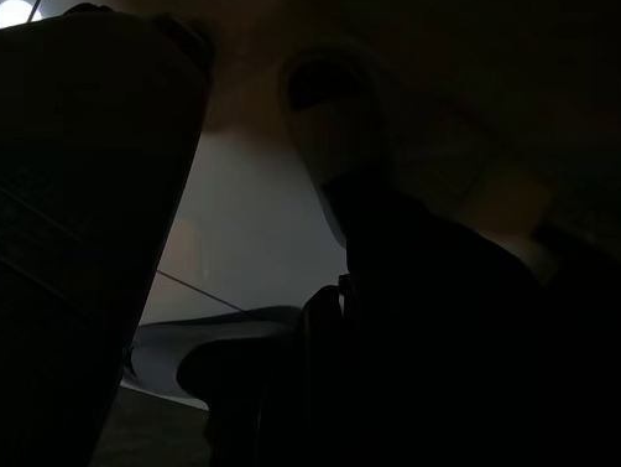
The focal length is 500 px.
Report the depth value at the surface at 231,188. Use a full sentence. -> By my estimate, the surface at 231,188 is 58.7cm from the camera.
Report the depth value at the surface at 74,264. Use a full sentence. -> By my estimate, the surface at 74,264 is 9.3cm from the camera.
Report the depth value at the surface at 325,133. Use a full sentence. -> By my estimate, the surface at 325,133 is 52.6cm from the camera.
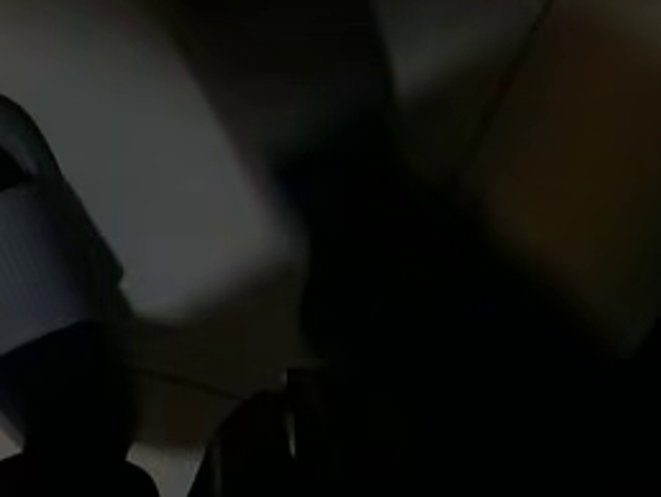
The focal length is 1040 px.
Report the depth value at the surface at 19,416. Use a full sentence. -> By my estimate, the surface at 19,416 is 52.4cm from the camera.
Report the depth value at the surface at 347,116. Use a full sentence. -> By my estimate, the surface at 347,116 is 62.1cm from the camera.
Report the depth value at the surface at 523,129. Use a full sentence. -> By my estimate, the surface at 523,129 is 71.7cm from the camera.
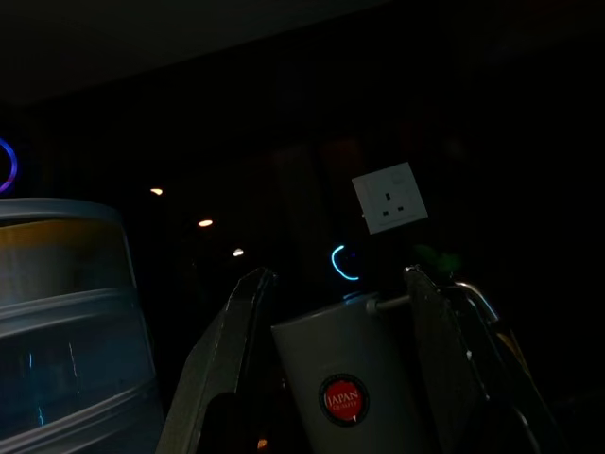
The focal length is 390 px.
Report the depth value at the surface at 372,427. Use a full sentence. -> By my estimate, the surface at 372,427 is 34.9cm from the camera.
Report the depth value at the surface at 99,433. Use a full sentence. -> By my estimate, the surface at 99,433 is 33.8cm from the camera.
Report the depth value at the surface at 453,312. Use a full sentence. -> By my estimate, the surface at 453,312 is 8.1cm from the camera.
